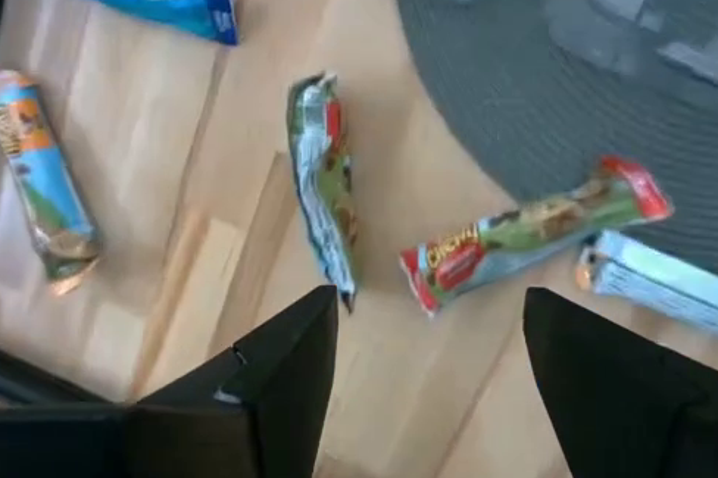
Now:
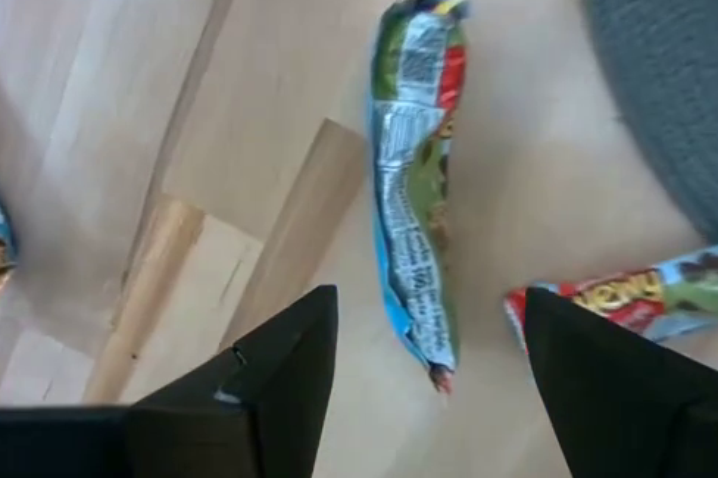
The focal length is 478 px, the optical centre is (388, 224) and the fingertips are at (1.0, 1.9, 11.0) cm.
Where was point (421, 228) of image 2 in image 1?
[327, 208]
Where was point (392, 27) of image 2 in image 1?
[294, 94]
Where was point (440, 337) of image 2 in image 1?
[344, 273]
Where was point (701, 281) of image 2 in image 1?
[500, 226]
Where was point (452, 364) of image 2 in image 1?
[353, 290]
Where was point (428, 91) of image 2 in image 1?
[322, 128]
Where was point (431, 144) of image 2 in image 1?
[334, 159]
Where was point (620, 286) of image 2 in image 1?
[456, 235]
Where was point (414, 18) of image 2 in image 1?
[306, 88]
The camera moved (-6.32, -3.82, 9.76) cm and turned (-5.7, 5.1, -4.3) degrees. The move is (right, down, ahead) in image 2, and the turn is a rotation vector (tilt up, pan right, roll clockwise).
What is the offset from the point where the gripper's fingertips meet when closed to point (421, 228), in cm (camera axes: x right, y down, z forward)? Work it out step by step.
In image 1: (327, 208)
Lens distortion: small
Corrected for the turn = (327, 208) rotated by (5.7, -5.1, 4.3) degrees = (286, 153)
Parallax in x = 286 - 421 = -135 px
Pixels from centre = 286 - 388 = -102 px
Depth = (focal length * move right - pixels from centre * move ahead) / parallax = (478 * (-6.32) - (-102) * 9.76) / (-135) = (-3020.96 - (-995.52)) / (-135) = -2025.44 / (-135) = 15.0 cm
Right of the camera = (x - centre x) * depth / focal length = (421 - 388) * 15.0 / 478 = 1.0 cm
Down from the camera = (y - centre y) * depth / focal length = (228 - 224) * 15.0 / 478 = 0.1 cm
From the fingertips = (right, down, depth) - fingertips = (1.0, 0.1, 15.0) - (1.0, 1.9, 11.0) = (0.0, -1.8, 4.0) cm
Is that point where the fingertips would close? no
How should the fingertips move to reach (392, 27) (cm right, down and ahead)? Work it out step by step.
In image 1: (294, 94)
Lens distortion: small
Corrected for the turn = (294, 94) rotated by (5.7, -5.1, 4.3) degrees = (257, 29)
Parallax in x = 257 - 392 = -135 px
Pixels from centre = 257 - 388 = -131 px
Depth = (focal length * move right - pixels from centre * move ahead) / parallax = (478 * (-6.32) - (-131) * 9.76) / (-135) = (-3020.96 - (-1278.56)) / (-135) = -1742.4 / (-135) = 12.9 cm
Right of the camera = (x - centre x) * depth / focal length = (392 - 388) * 12.9 / 478 = 0.1 cm
Down from the camera = (y - centre y) * depth / focal length = (27 - 224) * 12.9 / 478 = -5.3 cm
From the fingertips = (right, down, depth) - fingertips = (0.1, -5.3, 12.9) - (1.0, 1.9, 11.0) = (-0.9, -7.2, 1.9) cm
Is that point where the fingertips would close? no
